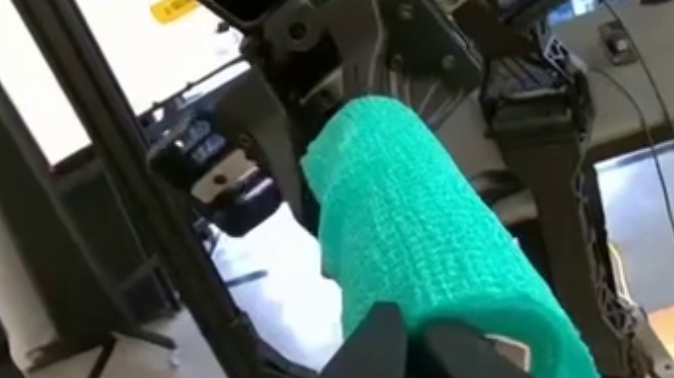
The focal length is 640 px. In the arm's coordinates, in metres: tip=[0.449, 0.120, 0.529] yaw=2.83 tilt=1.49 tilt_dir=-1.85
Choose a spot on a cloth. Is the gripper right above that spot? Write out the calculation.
Cloth: at (421, 250)
Where the gripper would land: (413, 329)
Gap right in the image ≈ 0.006 m
Gap up in the image ≈ 0.007 m
Image right, in the arm's axes = (cos(yaw), sin(yaw)) = (cos(2.83), sin(2.83)) = (-0.952, 0.307)
Image up, in the arm's axes = (-sin(yaw), cos(yaw)) = (-0.307, -0.952)
Move = gap right * image right + gap up * image up = 0.006 * (-0.952, 0.307) + 0.007 * (-0.307, -0.952) = (-0.008, -0.005) m
New position = tip + move = (0.449, 0.120) + (-0.008, -0.005) = (0.441, 0.115) m
Length of the move = sqrt((-0.008)^2 + (-0.005)^2) = 0.009 m
Lined up (within 0.02 m)? 0.009 < 0.02, so yes
